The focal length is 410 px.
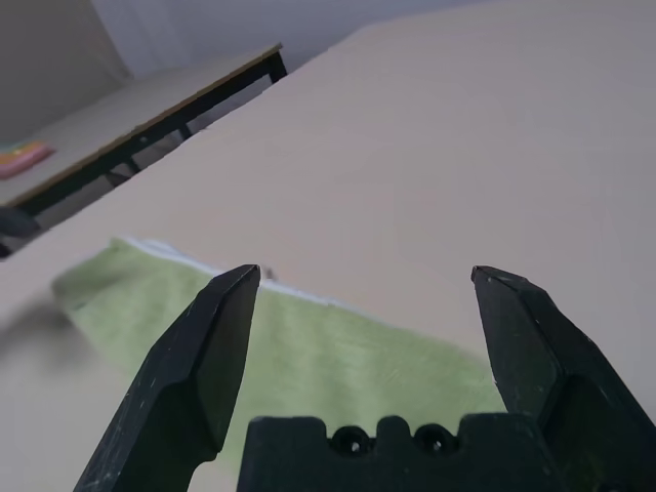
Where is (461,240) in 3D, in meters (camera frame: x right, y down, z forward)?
(0.104, -0.004, 0.297)

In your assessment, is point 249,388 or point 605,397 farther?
point 249,388

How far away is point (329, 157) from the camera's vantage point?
1.627 ft

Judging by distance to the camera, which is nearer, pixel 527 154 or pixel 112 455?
pixel 112 455

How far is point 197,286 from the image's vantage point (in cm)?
36.7

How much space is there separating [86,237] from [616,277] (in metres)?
0.630

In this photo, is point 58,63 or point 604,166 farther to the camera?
point 58,63

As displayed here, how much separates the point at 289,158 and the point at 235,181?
8.0cm

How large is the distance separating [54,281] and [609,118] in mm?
632

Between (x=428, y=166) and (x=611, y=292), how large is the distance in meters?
0.209

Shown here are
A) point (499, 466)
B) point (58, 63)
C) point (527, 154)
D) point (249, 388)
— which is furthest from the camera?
point (58, 63)

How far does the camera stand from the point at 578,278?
0.237 metres

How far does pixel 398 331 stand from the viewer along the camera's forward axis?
25.4 cm

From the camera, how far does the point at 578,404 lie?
0.075 metres

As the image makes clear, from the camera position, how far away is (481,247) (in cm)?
28.5

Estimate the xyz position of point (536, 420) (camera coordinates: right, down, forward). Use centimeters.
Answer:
(4.4, 3.6, 8.1)

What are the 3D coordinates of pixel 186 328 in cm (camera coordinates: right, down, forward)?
(-3.0, 1.8, 8.9)

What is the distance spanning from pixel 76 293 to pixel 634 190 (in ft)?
1.756

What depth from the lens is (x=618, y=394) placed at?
0.069 metres

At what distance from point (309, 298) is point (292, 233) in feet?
0.325

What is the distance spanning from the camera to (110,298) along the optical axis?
0.413 meters

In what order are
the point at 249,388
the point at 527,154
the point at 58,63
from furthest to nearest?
the point at 58,63 > the point at 527,154 > the point at 249,388

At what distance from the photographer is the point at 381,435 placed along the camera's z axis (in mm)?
61
